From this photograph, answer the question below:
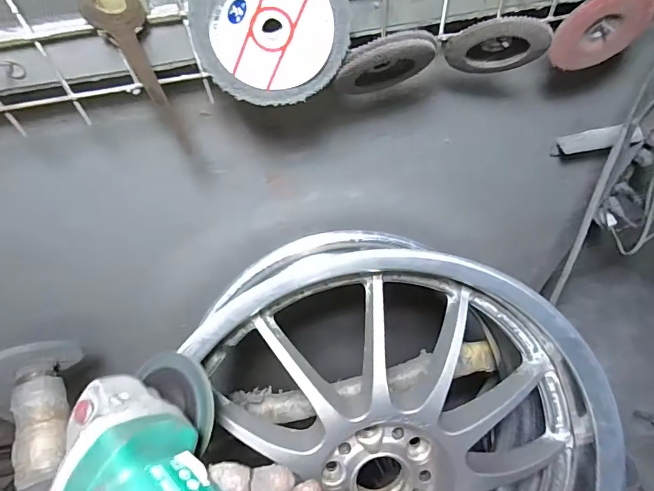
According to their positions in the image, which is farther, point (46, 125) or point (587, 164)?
point (587, 164)

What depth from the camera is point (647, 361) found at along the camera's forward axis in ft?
2.951

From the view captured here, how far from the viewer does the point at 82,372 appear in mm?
766

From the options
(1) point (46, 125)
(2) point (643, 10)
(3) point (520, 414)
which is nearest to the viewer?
(2) point (643, 10)

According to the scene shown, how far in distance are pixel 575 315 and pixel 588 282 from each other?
0.083m

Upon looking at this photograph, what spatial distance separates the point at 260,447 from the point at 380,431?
12.5cm

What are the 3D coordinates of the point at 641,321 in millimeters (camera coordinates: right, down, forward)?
(689, 165, 932)

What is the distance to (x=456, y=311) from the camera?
435mm

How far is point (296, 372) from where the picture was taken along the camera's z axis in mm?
408

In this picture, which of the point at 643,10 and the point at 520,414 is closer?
the point at 643,10

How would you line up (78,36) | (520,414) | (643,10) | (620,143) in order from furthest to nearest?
(520,414) > (620,143) > (643,10) > (78,36)

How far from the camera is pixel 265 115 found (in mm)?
501

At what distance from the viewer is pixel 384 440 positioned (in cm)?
44.5

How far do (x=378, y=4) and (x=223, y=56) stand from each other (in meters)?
0.134

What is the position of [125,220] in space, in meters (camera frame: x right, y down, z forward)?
(-0.278, -0.035, 0.629)

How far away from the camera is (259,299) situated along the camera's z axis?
0.381 meters

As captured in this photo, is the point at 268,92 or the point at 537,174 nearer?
the point at 268,92

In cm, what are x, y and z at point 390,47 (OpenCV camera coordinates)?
(5.2, -16.1, 35.8)

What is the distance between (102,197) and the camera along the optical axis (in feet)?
1.935

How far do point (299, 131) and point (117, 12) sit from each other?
244mm

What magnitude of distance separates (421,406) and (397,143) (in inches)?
12.73

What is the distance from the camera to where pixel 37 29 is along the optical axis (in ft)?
1.098

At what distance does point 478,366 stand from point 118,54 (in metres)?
0.580
